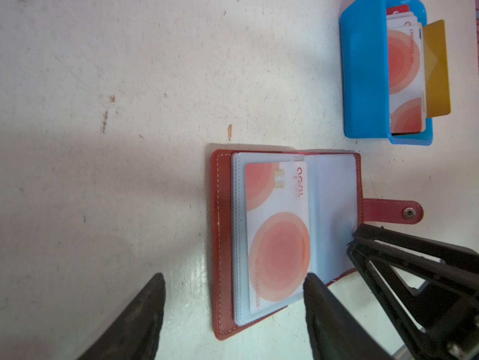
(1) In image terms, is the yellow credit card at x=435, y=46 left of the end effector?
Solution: no
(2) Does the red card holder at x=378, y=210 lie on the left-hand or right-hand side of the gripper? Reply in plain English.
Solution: Right!
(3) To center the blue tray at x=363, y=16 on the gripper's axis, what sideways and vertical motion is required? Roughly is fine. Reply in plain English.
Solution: The sideways and vertical offset from the gripper's axis to the blue tray at x=363, y=16 is 4 inches right and 4 inches up.
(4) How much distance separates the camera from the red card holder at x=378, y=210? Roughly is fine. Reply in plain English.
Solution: It's about 8 inches away.
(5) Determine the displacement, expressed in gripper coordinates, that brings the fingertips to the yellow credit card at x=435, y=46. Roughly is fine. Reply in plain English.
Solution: Go 8 inches right, 4 inches up and 7 inches forward.
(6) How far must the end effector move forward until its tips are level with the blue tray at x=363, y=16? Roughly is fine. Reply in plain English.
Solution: About 6 inches.
